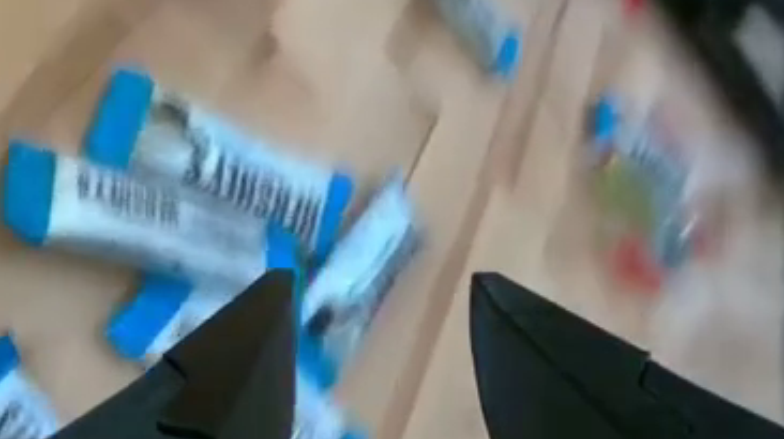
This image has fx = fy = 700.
How far does the hand have to reach forward to get level with the blue-and-white candy seen at 176,185? Answer in a sentence.

The forward offset of the blue-and-white candy seen at 176,185 from the gripper's fingertips along the gripper's axis is 10.1 centimeters.

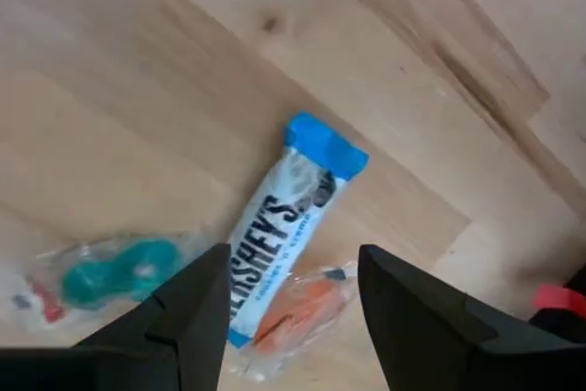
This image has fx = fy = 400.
How far does the hand have to reach forward to get level with the small green sweet seen at 111,275? Answer in a sentence.

The forward offset of the small green sweet seen at 111,275 from the gripper's fingertips along the gripper's axis is 3.3 centimeters.

